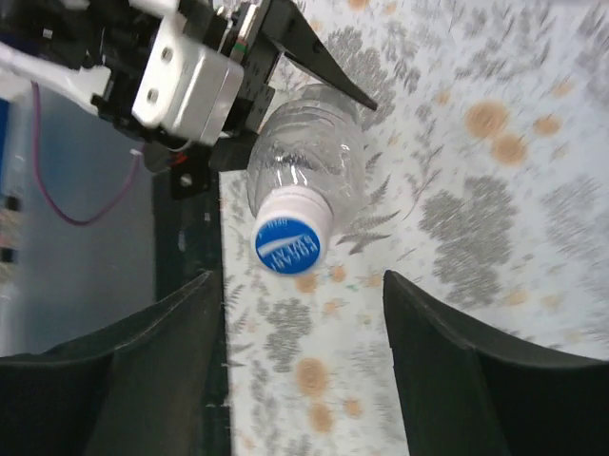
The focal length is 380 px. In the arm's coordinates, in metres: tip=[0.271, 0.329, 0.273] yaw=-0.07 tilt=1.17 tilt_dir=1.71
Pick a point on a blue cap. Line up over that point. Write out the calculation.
Blue cap: at (286, 242)
Where the gripper would land: (301, 280)
Offset right in the image ≈ 0.002 m
Offset up in the image ≈ 0.012 m
Image right, in the arm's axes = (cos(yaw), sin(yaw)) = (cos(-0.07), sin(-0.07)) = (0.998, -0.070)
Image up, in the arm's axes = (-sin(yaw), cos(yaw)) = (0.070, 0.998)
Move = offset right · image right + offset up · image up = 0.002 · (0.998, -0.070) + 0.012 · (0.070, 0.998) = (0.003, 0.012) m
Target = tip + move = (0.271, 0.329) + (0.003, 0.012) = (0.274, 0.341) m
Distance to move = √(0.003² + 0.012²) = 0.012 m
Lined up to begin with (within 0.02 m)? 0.012 < 0.02, so yes
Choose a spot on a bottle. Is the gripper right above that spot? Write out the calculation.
Bottle: at (309, 161)
Where the gripper would land: (301, 280)
Offset right in the image ≈ 0.002 m
Offset up in the image ≈ 0.052 m
Image right, in the arm's axes = (cos(yaw), sin(yaw)) = (cos(-0.07), sin(-0.07)) = (0.998, -0.070)
Image up, in the arm's axes = (-sin(yaw), cos(yaw)) = (0.070, 0.998)
Move = offset right · image right + offset up · image up = 0.002 · (0.998, -0.070) + 0.052 · (0.070, 0.998) = (0.006, 0.052) m
Target = tip + move = (0.271, 0.329) + (0.006, 0.052) = (0.277, 0.381) m
Distance to move = √(0.006² + 0.052²) = 0.052 m
Lined up (within 0.02 m)? 0.052 ≥ 0.02, so no
